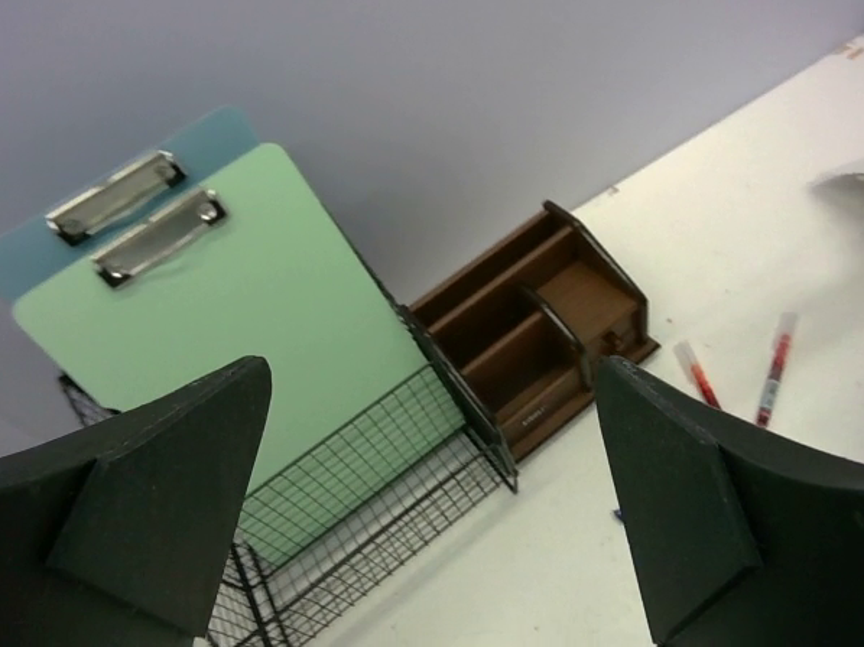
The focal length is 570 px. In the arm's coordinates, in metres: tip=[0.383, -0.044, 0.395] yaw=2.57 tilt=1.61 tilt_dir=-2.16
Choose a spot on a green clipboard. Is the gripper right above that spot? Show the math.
Green clipboard: pixel (272, 285)
Going straight down, the gripper lands: below the picture
Gap right in the picture ≈ -0.178 m
Gap up in the picture ≈ 0.212 m
Picture right, in the arm's axes = (cos(yaw), sin(yaw)) = (cos(2.57), sin(2.57)) = (-0.841, 0.541)
Picture up, in the arm's axes = (-sin(yaw), cos(yaw)) = (-0.541, -0.841)
Move = gap right · picture right + gap up · picture up = -0.178 · (-0.841, 0.541) + 0.212 · (-0.541, -0.841) = (0.035, -0.275) m
New position = tip + move = (0.383, -0.044) + (0.035, -0.275) = (0.418, -0.319) m
Length of the move = √(0.035² + (-0.275)²) = 0.277 m
Lined up (within 0.02 m)? 0.277 ≥ 0.02, so no
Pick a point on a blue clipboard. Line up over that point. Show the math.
Blue clipboard: pixel (29, 256)
Going straight down, the gripper lands: below the picture
Gap right in the picture ≈ -0.315 m
Gap up in the picture ≈ 0.197 m
Picture right, in the arm's axes = (cos(yaw), sin(yaw)) = (cos(2.57), sin(2.57)) = (-0.841, 0.541)
Picture up, in the arm's axes = (-sin(yaw), cos(yaw)) = (-0.541, -0.841)
Move = gap right · picture right + gap up · picture up = -0.315 · (-0.841, 0.541) + 0.197 · (-0.541, -0.841) = (0.158, -0.336) m
New position = tip + move = (0.383, -0.044) + (0.158, -0.336) = (0.541, -0.380) m
Length of the move = √(0.158² + (-0.336)²) = 0.371 m
Already lined up (within 0.02 m)? 0.371 ≥ 0.02, so no
